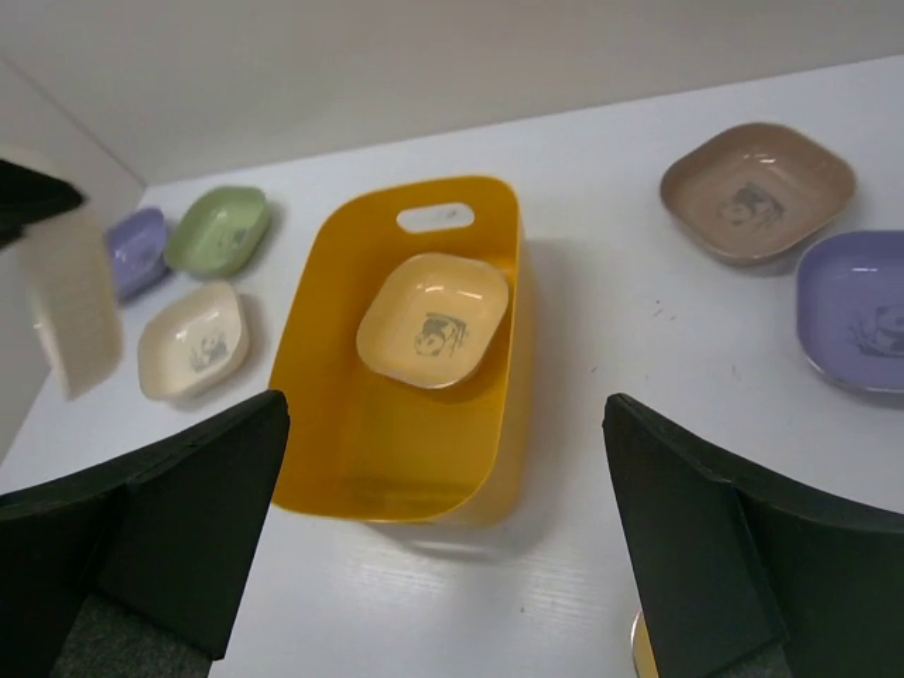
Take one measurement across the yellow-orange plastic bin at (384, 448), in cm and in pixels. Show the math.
Physical size ≈ 31.4 cm
Edge pixels: (396, 520), (407, 185)
Size in the image = sqrt((407 - 396)^2 + (520 - 185)^2) = 335 px
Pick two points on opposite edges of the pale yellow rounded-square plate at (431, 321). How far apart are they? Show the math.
Physical size ≈ 14.2 cm
Edge pixels: (401, 380), (463, 257)
Size in the image = sqrt((463 - 401)^2 + (380 - 257)^2) = 138 px
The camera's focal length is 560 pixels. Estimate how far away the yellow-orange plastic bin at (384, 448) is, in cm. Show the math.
Depth = focal length * physical size / size in the image = 560 * 31.4 / 335 = 52.5 cm
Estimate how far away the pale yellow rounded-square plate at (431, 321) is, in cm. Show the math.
Depth = focal length * physical size / size in the image = 560 * 14.2 / 138 = 57.6 cm
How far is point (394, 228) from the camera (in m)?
0.58
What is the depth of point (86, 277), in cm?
30.0
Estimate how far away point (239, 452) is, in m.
0.12
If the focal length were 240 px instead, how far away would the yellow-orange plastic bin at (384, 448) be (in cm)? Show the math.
Depth = focal length * physical size / size in the image = 240 * 31.4 / 335 = 22.5 cm
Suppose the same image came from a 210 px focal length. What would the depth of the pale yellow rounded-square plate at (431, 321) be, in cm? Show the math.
Depth = focal length * physical size / size in the image = 210 * 14.2 / 138 = 21.6 cm
